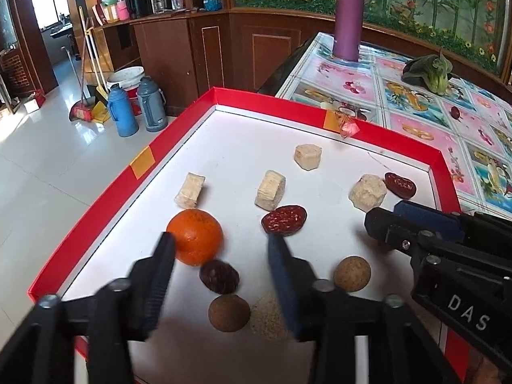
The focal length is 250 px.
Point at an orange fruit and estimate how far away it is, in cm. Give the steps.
Pixel: (197, 231)
Opposite edges: (187, 209), (205, 262)
Span in the image = sqrt((205 - 187)^2 + (262 - 209)^2) = 56 px
Real span: about 3.2 cm
Distance = focal length * real span / span in the image = 250 * 3.2 / 56 = 14.3 cm
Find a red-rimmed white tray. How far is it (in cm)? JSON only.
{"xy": [205, 379], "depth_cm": 9.8}
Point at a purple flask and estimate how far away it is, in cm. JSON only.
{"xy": [351, 36], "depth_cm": 40.8}
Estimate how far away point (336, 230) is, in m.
0.157
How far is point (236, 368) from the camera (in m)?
0.101
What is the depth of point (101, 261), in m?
0.152
